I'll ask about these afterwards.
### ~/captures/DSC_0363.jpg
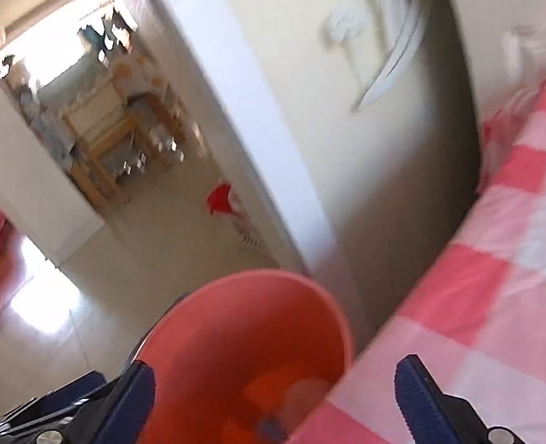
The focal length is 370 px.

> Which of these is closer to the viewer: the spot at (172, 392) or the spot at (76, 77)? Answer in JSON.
{"answer": "spot at (172, 392)"}
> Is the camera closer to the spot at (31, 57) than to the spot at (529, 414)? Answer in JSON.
{"answer": false}
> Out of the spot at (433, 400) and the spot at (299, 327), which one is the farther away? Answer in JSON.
{"answer": "spot at (299, 327)"}
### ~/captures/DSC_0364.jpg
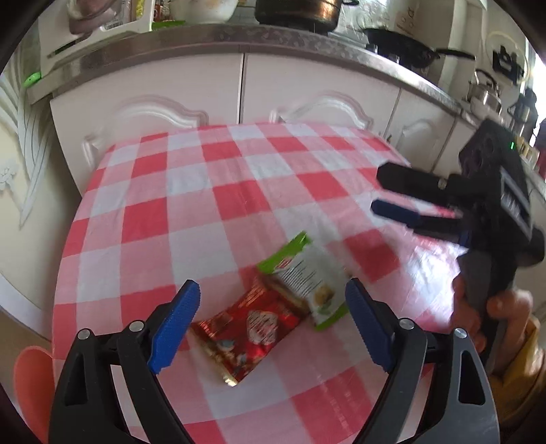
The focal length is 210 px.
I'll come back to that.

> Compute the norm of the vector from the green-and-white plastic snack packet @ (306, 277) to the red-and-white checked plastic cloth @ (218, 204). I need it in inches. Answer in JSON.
{"answer_in": 4.9}
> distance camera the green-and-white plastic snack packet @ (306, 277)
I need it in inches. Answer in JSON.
{"answer_in": 6.3}
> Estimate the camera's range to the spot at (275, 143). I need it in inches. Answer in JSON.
{"answer_in": 13.0}
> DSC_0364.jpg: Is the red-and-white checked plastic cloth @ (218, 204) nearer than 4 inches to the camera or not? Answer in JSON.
{"answer": false}
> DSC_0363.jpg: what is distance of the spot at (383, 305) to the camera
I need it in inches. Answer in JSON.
{"answer_in": 23.4}
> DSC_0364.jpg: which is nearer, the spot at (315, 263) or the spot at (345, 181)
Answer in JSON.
{"answer": "spot at (315, 263)"}
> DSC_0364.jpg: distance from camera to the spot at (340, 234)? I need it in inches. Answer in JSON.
{"answer_in": 8.5}
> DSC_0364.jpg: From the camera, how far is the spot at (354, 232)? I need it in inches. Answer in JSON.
{"answer_in": 8.7}
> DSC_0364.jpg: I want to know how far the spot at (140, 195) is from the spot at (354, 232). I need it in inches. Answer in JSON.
{"answer_in": 10.0}
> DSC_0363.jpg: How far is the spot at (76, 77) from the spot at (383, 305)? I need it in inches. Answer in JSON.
{"answer_in": 74.6}
